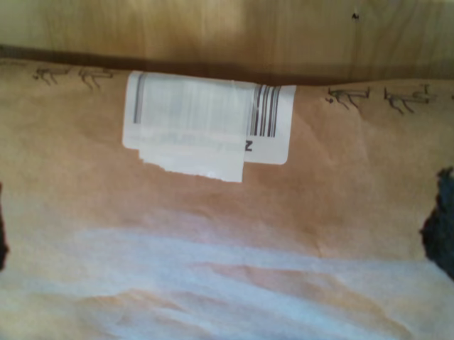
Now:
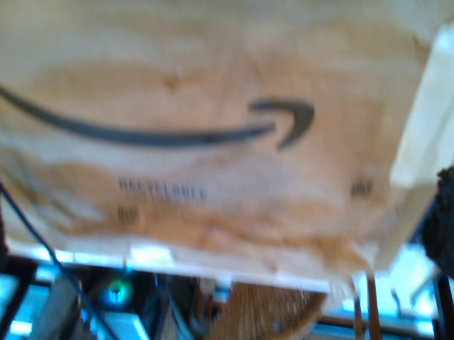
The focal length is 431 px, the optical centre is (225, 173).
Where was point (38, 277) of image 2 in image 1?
out of view
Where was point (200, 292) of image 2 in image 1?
out of view
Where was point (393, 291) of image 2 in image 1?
out of view
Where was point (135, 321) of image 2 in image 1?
out of view
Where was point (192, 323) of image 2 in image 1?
out of view
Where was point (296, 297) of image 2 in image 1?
out of view
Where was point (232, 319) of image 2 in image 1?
out of view
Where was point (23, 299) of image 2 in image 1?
out of view
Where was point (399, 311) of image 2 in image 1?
out of view
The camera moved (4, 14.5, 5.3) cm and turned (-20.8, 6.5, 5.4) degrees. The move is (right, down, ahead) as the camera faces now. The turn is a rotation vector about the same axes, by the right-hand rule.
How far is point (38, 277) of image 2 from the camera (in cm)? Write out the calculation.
Same point in image 1: out of view, so can't triangulate
Depth ≈ 275.3 cm
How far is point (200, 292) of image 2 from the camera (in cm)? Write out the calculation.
Same point in image 1: out of view, so can't triangulate
Depth ≈ 222.0 cm
